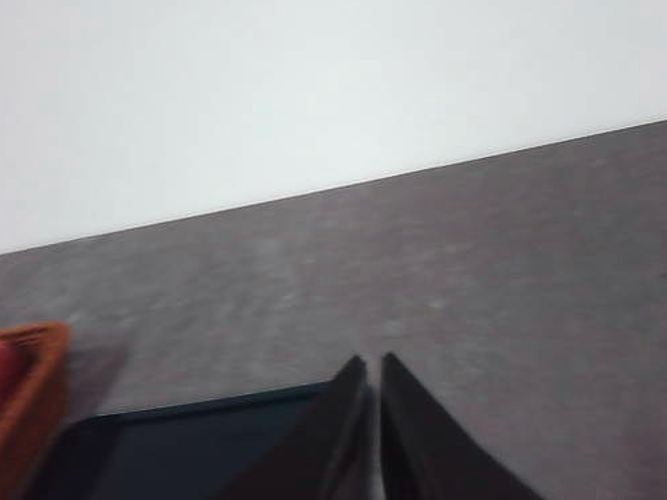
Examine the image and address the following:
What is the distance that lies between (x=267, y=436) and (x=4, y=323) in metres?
0.433

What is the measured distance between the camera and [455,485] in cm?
7.6

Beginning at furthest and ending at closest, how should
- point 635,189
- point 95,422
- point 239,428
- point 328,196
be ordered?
point 328,196 > point 635,189 > point 95,422 > point 239,428

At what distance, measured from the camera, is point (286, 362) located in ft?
1.713

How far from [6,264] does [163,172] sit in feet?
0.892

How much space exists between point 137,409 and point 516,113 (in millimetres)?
515

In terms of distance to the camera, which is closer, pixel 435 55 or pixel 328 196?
pixel 435 55

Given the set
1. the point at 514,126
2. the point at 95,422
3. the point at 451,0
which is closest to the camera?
the point at 95,422

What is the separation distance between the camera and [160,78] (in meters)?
0.743

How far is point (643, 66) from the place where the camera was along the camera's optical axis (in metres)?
0.658

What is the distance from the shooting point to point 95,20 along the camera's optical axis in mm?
717

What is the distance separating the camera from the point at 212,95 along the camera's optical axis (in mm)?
746

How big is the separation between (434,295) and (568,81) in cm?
32.6

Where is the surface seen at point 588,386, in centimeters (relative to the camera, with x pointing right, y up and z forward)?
(17.4, -9.3, 40.7)

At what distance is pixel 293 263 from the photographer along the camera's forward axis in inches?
25.84

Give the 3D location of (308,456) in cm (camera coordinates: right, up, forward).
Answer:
(-0.3, -2.8, 8.4)

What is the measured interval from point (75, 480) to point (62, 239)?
49.4 centimetres

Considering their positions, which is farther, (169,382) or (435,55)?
(435,55)

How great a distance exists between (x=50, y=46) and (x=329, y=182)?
0.370 metres

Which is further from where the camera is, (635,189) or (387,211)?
(387,211)

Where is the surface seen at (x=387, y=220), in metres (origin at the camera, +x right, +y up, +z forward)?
(0.061, 0.033, 0.678)

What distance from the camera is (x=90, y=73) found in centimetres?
75.1

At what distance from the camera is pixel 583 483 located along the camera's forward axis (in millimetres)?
351
